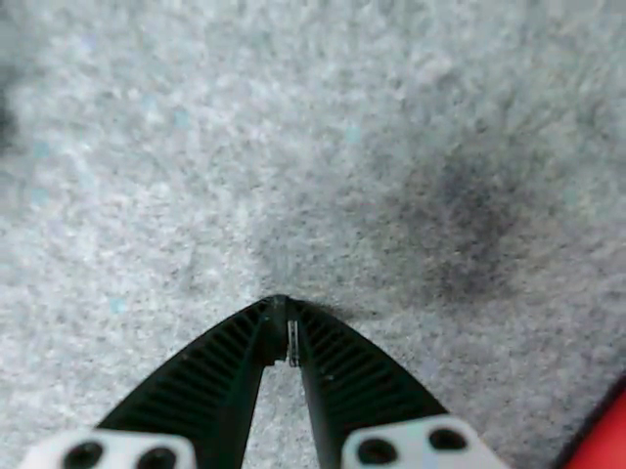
<question>how far is pixel (183, 443) from pixel (222, 435) in real life
Give it in cm. Just the number.</question>
<answer>1.1</answer>
<question>Tell me how far into the scene pixel (611, 263) sits, measured from the camera. Give it in cm. Just the number.</question>
<answer>13.4</answer>
<question>From this vantage point, how far off is pixel (554, 228) (cm)? Just the number.</question>
<answer>12.9</answer>
<question>What is the direct line distance between pixel (542, 390) and pixel (284, 148) (cm)? Just the number.</question>
<answer>12.4</answer>
<question>What's the depth to pixel (222, 435) (cm)? Just the number.</question>
<answer>8.3</answer>
<question>What's the distance to pixel (542, 390) from the camera position (cm)? Just the number.</question>
<answer>15.6</answer>
<question>Can you tell how far pixel (438, 417) is from the camera (cm)? Just the number.</question>
<answer>8.0</answer>
